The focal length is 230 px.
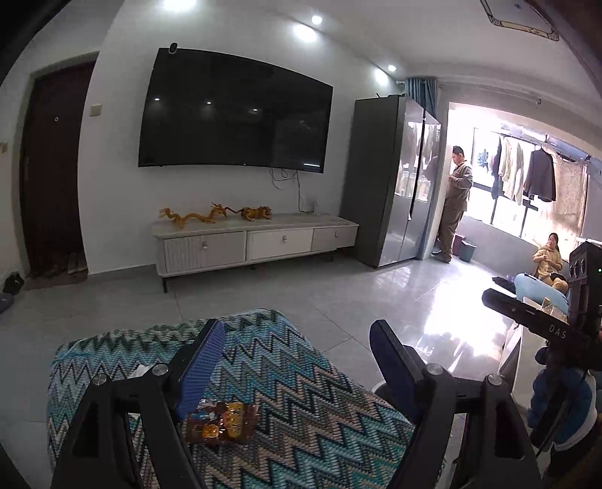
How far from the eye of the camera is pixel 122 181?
45.19 inches

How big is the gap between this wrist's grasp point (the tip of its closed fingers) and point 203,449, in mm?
296

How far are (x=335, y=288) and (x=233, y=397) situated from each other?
1.468 m

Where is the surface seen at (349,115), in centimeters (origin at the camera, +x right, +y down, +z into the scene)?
(53.9, -151.4, 200.5)

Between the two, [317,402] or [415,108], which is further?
[415,108]

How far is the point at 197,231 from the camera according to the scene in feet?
4.468

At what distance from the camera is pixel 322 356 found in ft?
1.524

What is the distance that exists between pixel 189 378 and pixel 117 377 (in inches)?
16.23

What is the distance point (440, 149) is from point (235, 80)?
7.726ft

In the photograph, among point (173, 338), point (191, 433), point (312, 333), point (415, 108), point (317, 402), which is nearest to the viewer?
point (191, 433)

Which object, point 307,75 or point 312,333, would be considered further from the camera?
point 307,75

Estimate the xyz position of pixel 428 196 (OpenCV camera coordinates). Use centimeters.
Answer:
(153.4, -76.3, 231.6)

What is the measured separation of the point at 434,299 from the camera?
1753 mm

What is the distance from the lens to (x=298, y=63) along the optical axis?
57.60 inches

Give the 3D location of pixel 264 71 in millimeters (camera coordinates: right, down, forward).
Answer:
(-248, -1457, 1318)

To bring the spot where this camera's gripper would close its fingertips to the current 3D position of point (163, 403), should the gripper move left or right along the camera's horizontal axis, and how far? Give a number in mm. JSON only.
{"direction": "left", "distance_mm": 44}

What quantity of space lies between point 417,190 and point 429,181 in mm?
317

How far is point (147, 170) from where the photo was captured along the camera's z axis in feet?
4.018

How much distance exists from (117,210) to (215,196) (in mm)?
753

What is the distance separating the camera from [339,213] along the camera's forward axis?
8.082ft

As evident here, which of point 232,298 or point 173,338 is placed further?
point 232,298

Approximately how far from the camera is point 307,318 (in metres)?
1.360

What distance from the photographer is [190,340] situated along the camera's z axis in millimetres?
432

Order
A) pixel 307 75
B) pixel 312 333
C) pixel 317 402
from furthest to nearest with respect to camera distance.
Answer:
1. pixel 307 75
2. pixel 312 333
3. pixel 317 402

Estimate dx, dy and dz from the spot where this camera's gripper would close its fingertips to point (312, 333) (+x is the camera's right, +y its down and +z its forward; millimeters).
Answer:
(83, 358, 1108)

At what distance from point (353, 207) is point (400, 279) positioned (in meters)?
0.869

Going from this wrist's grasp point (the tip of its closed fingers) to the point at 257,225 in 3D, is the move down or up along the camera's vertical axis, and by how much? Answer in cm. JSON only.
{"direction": "up", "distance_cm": 29.7}
